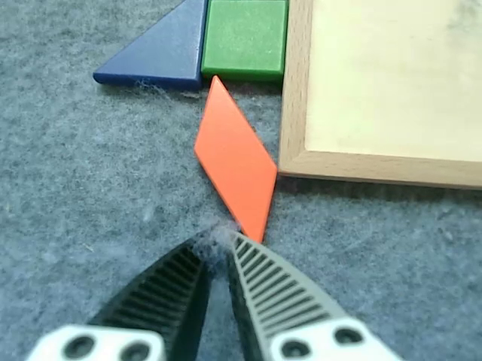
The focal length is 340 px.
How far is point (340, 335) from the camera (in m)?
0.074
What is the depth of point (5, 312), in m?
0.137
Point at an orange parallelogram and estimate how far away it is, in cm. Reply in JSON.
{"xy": [237, 177], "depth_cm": 13.1}
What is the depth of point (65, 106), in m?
0.151
